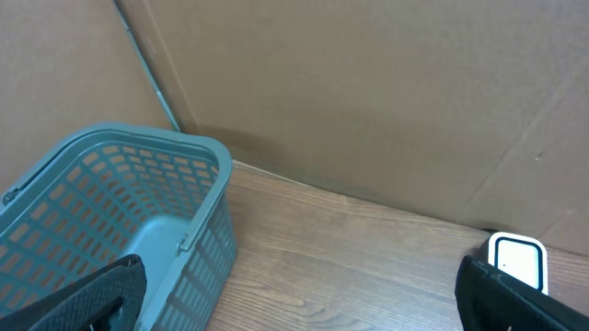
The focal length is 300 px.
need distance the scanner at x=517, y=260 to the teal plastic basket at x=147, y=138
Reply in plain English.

~655 mm

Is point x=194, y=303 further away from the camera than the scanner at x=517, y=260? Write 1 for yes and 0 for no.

0

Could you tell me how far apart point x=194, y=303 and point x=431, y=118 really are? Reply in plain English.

I get 460 mm.

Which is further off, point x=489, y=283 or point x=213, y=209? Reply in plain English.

Point x=213, y=209 sits farther back.

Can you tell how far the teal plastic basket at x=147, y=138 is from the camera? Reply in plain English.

Maybe 480 mm.

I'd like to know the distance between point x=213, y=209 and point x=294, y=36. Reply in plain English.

297 mm

